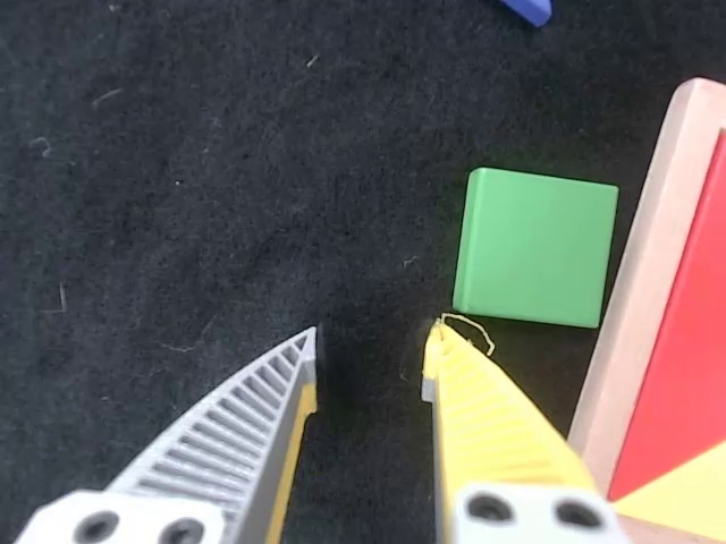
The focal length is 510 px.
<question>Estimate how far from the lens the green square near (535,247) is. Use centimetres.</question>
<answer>12.2</answer>
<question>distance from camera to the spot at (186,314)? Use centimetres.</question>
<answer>12.7</answer>
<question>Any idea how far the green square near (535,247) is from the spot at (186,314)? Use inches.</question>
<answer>3.4</answer>
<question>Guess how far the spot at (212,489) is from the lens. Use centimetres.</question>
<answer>8.1</answer>
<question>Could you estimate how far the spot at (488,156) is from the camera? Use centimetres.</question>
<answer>12.9</answer>
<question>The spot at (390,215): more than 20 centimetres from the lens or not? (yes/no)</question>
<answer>no</answer>
